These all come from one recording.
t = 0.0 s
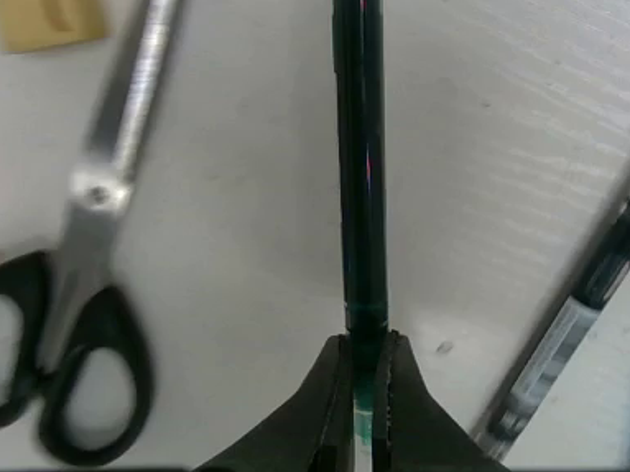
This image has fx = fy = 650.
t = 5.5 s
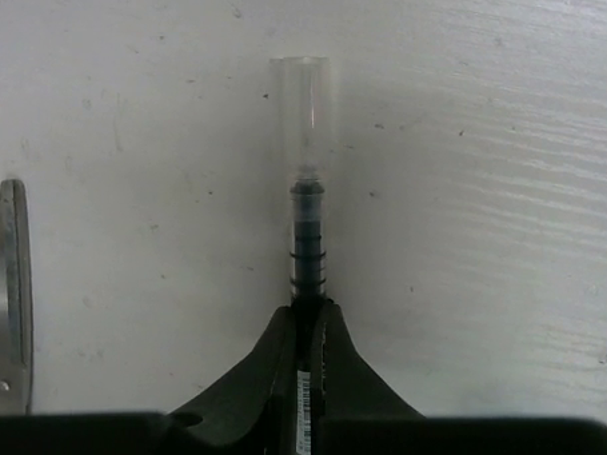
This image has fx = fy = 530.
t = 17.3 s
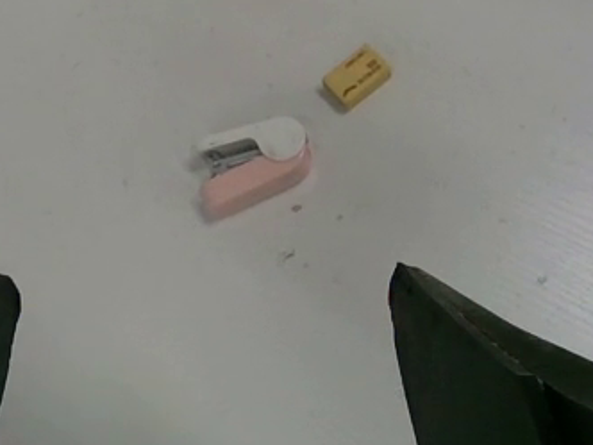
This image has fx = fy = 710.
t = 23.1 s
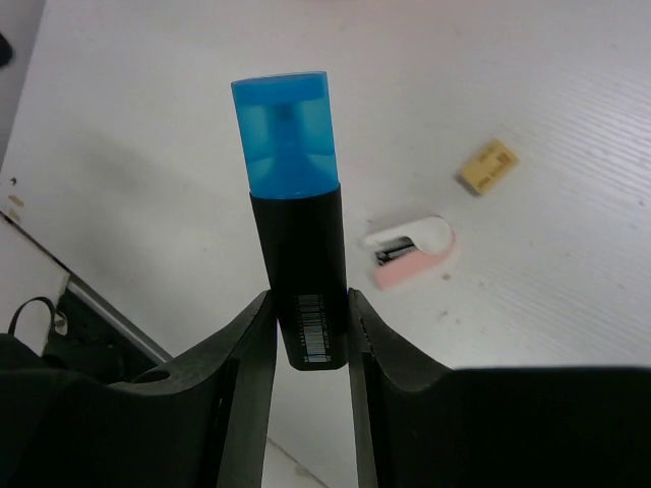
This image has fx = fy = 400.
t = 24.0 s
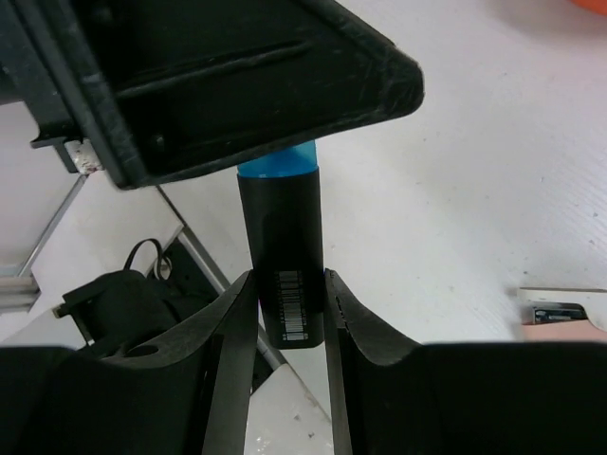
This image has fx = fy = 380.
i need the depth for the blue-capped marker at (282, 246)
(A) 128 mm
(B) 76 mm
A
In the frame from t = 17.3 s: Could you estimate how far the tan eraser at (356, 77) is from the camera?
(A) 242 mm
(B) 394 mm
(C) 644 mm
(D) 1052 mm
B
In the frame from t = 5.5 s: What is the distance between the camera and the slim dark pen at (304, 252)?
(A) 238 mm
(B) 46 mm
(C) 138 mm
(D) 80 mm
C
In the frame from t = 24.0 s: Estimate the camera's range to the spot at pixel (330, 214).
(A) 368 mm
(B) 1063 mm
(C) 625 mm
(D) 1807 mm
A
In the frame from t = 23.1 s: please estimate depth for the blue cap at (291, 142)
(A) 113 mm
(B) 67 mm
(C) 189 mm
A
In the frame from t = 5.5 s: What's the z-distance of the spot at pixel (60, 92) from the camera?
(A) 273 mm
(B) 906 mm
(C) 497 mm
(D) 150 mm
D
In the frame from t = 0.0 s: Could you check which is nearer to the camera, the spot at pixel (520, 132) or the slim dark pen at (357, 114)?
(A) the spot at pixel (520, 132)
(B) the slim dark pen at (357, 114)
B
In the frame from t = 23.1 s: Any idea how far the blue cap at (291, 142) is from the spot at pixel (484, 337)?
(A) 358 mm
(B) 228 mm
B
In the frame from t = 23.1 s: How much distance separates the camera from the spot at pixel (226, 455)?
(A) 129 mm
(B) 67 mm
B
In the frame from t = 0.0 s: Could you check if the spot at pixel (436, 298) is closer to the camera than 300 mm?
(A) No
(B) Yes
B
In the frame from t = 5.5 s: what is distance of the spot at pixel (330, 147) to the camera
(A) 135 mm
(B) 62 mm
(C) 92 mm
A
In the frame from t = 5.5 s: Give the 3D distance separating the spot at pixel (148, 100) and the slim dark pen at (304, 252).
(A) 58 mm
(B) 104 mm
A
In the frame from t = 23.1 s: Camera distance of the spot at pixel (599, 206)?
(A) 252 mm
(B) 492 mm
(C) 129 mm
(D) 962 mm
A
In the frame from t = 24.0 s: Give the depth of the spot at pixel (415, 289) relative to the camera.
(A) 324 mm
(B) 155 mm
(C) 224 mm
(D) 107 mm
A
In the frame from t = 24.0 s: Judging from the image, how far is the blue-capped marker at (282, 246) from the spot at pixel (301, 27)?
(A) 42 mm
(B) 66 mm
B
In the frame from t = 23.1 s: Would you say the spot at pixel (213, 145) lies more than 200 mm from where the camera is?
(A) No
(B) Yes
B
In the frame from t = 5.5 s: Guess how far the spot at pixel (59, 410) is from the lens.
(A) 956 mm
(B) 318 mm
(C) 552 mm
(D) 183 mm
D
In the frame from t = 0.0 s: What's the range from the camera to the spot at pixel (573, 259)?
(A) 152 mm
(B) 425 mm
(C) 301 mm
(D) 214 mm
A
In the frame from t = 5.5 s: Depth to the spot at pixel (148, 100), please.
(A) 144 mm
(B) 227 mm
A
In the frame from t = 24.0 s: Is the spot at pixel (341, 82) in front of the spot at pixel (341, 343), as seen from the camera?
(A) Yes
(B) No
B
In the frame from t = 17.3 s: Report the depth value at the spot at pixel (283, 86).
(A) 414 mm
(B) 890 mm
A
